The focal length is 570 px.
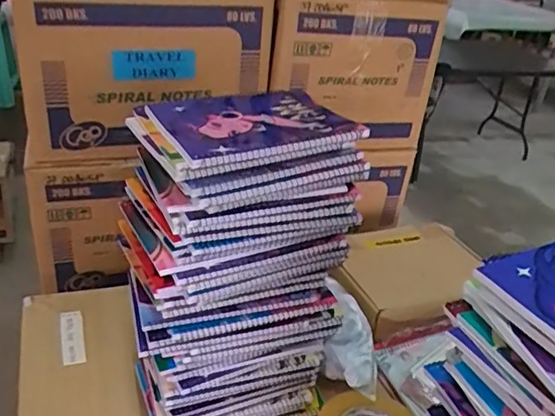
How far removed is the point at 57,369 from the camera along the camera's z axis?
0.82 meters

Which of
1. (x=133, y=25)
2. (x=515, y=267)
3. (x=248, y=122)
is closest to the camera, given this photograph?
(x=515, y=267)

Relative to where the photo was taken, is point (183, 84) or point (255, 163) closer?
point (255, 163)

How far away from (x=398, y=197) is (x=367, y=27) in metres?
0.43

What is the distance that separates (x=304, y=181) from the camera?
0.59 metres

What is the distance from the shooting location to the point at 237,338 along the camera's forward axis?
2.191ft

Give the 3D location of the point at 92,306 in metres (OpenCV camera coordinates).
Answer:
(-0.321, 0.170, 0.982)

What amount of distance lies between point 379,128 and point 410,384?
0.61 metres

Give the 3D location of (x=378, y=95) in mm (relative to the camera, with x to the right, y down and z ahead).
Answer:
(214, -238, 1203)

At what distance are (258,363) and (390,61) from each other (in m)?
0.73

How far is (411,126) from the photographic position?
127.6 cm

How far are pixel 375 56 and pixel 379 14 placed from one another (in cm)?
8.4

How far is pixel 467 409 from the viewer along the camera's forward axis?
18.48 inches

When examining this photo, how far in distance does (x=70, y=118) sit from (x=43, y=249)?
295 mm

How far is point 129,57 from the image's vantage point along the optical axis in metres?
1.01

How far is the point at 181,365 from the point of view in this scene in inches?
26.11

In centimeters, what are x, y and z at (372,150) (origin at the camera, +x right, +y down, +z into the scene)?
(20.9, -12.7, 124.7)

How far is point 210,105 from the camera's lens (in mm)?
643

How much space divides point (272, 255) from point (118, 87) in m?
0.56

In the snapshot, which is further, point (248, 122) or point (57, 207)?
point (57, 207)

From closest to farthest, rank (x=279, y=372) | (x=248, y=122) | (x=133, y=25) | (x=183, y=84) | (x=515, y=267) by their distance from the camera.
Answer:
(x=515, y=267) < (x=248, y=122) < (x=279, y=372) < (x=133, y=25) < (x=183, y=84)

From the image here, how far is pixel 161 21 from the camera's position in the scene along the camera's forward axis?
3.321 ft

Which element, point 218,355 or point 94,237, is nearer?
point 218,355
